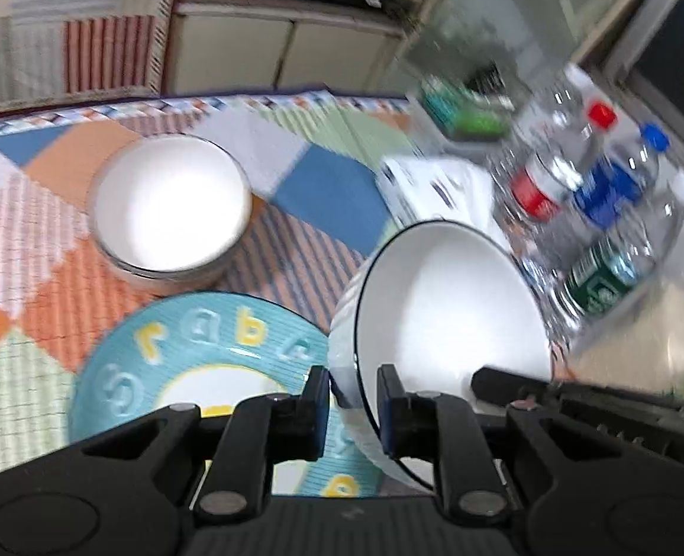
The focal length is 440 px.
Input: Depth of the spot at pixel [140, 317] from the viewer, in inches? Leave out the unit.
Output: 10.4
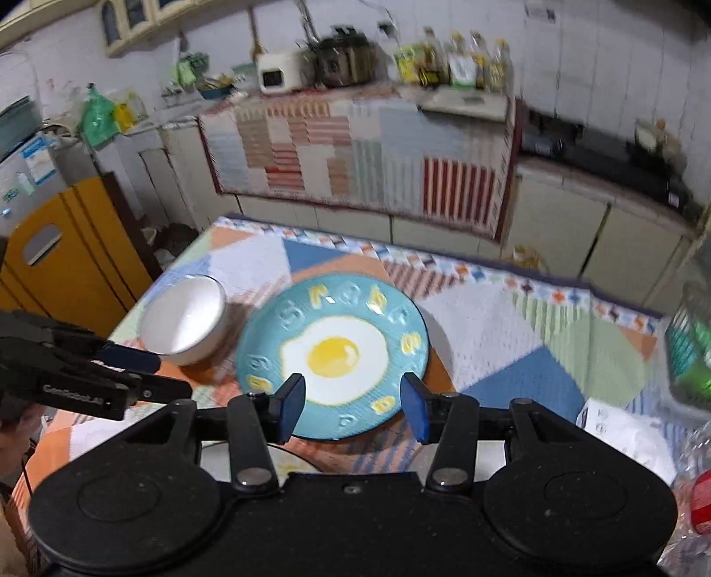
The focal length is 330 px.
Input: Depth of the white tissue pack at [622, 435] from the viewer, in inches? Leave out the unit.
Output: 7.5
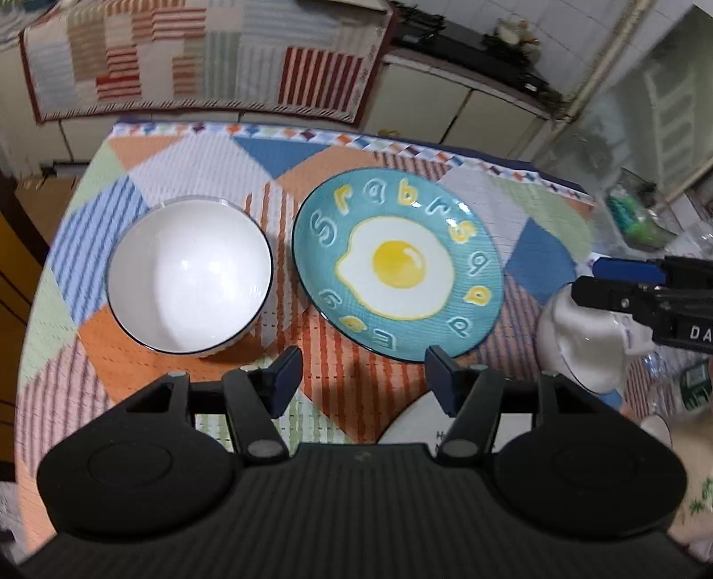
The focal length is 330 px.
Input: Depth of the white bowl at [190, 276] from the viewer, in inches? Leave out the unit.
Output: 9.3
